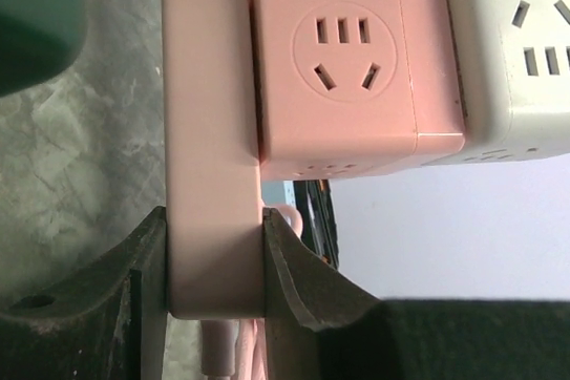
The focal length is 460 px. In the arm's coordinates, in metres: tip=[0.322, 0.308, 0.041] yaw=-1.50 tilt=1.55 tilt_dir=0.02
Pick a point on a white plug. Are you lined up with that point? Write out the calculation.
White plug: pixel (561, 67)
Spot straight below the gripper: (219, 214)
Gap right in the image ~ -0.017 m (measured in the arm's xy plane; from this camera angle, the point appears right of the landing spot)
Gap up in the image ~ 0.015 m
Image right, in the arm's axes = (cos(yaw), sin(yaw)) = (cos(-1.50), sin(-1.50)) = (0.071, -0.997)
Image up, in the arm's axes = (-sin(yaw), cos(yaw)) = (0.997, 0.071)
Move = gap right * image right + gap up * image up = -0.017 * (0.071, -0.997) + 0.015 * (0.997, 0.071) = (0.014, 0.018) m
Target = tip + move = (0.322, 0.308) + (0.014, 0.018) = (0.336, 0.326) m
Length of the move = sqrt(0.014**2 + 0.018**2) = 0.023 m
Lined up (within 0.02 m)? 0.023 >= 0.02, so no
